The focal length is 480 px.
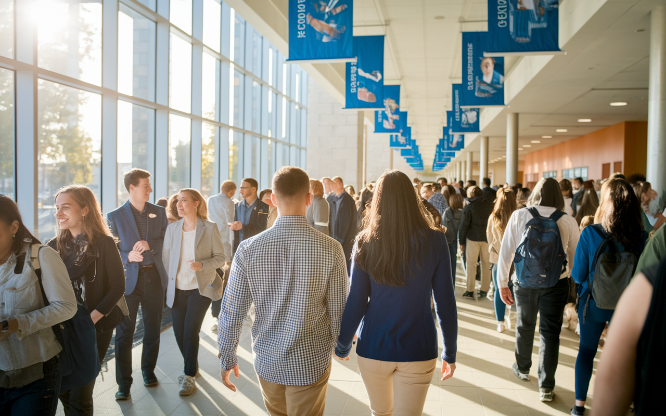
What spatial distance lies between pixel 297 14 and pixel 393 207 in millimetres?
5959

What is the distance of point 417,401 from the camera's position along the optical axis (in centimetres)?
248

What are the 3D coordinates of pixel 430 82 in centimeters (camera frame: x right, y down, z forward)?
(369, -474, 1833)

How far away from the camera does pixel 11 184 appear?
6.02 metres

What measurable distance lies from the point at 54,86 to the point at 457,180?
49.9m

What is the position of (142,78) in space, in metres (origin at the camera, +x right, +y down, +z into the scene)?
(-3.54, -2.42, 9.01)

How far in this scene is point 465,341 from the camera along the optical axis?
5.91 metres

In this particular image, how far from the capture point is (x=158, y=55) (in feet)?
31.0

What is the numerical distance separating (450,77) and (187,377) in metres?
15.4

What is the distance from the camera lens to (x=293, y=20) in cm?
756

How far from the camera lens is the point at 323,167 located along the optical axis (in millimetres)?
20344

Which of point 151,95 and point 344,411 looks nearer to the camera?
point 344,411

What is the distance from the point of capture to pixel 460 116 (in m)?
15.8

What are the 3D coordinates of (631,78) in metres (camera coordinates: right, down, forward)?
(7.04, -3.06, 11.41)

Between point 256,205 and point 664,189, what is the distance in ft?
19.4

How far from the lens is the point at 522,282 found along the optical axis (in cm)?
405

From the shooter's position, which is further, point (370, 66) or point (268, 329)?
point (370, 66)

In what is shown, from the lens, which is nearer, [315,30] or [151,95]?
[315,30]

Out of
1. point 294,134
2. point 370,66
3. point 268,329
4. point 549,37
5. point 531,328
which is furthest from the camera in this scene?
point 294,134

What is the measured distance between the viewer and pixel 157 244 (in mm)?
4473

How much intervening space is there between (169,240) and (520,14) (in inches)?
231

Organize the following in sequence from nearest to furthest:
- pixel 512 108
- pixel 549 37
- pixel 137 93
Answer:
1. pixel 549 37
2. pixel 137 93
3. pixel 512 108

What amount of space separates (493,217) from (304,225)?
4324mm
